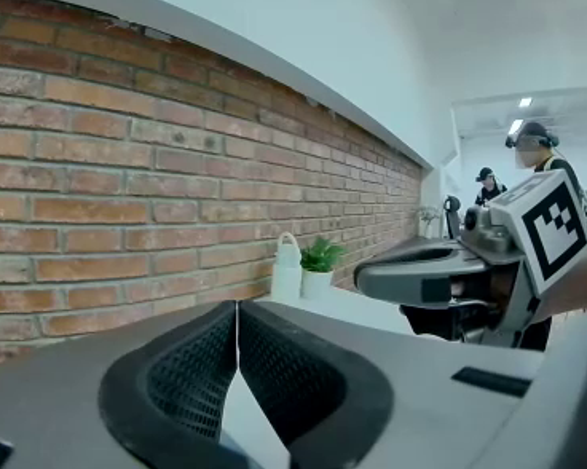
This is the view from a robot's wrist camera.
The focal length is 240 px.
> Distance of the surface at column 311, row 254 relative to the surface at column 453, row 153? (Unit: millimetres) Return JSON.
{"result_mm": 2542}
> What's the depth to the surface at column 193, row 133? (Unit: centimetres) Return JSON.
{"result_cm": 51.3}
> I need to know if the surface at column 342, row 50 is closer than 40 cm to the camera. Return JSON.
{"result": false}
